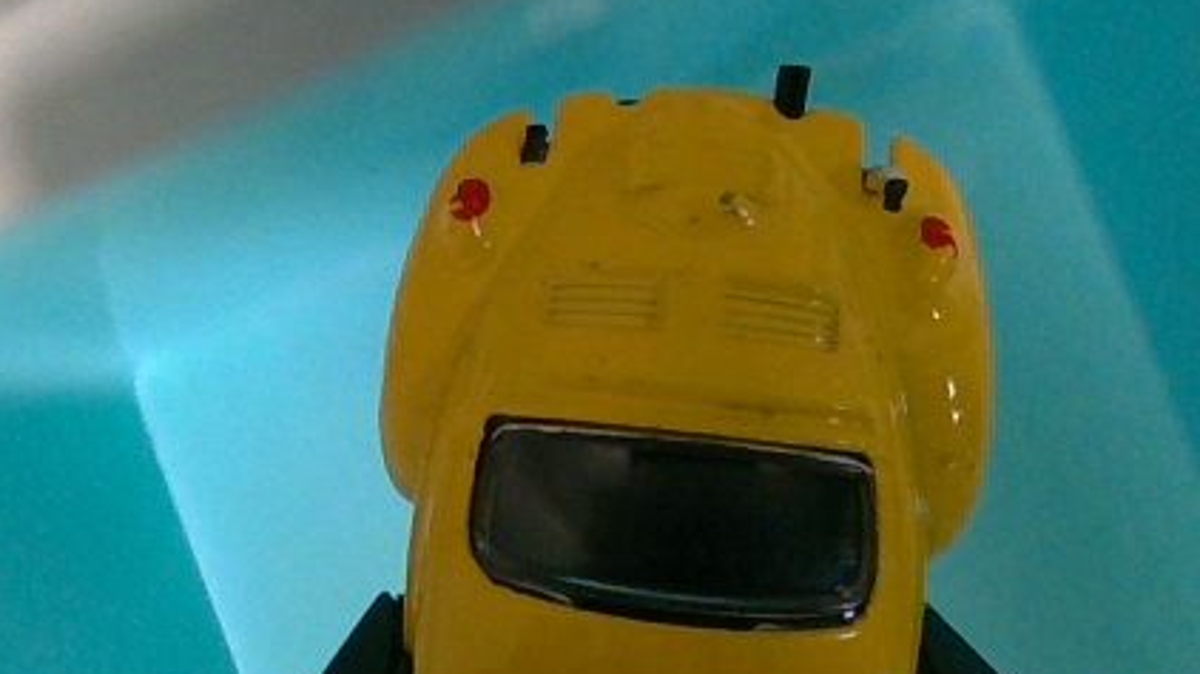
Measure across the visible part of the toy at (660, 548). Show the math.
True size ≈ 3.6 cm
Endpoints: (413, 548), (934, 548)
Apparent size = 934 − 413 = 521 px
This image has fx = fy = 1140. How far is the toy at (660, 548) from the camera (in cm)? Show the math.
Distance from the camera = focal length × true size ÷ apparent size = 1140 × 3.6 ÷ 521 = 7.9 cm
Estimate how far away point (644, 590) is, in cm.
7.3
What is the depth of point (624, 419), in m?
0.07
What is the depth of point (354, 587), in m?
0.28
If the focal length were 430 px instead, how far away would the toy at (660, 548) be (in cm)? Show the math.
Distance from the camera = focal length × true size ÷ apparent size = 430 × 3.6 ÷ 521 = 3.0 cm
